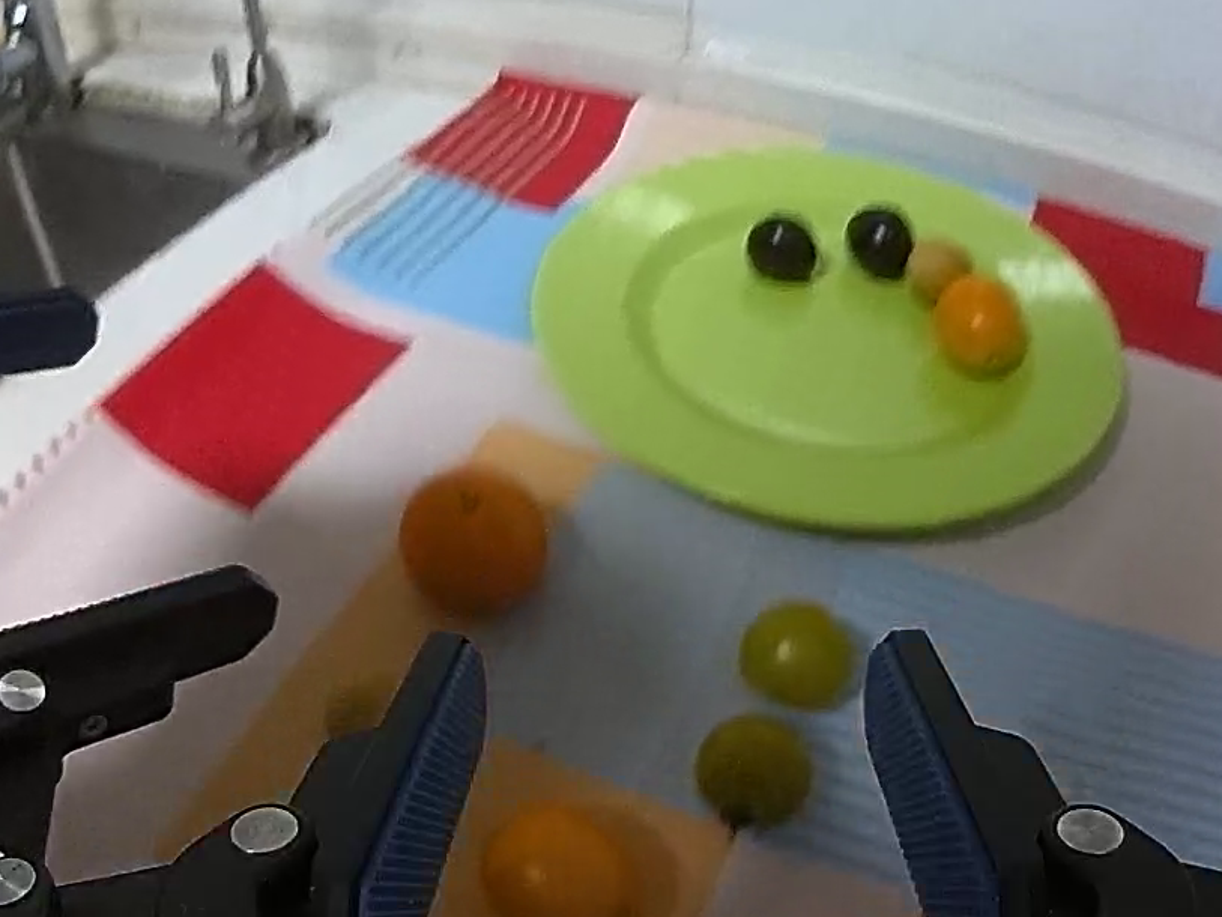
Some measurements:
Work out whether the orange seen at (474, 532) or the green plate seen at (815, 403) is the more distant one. The green plate, I'd say.
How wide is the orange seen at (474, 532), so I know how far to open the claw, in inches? Best guess: 1.6 in.
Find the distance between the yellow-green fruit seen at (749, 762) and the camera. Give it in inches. Somewhere near 7.8 in.
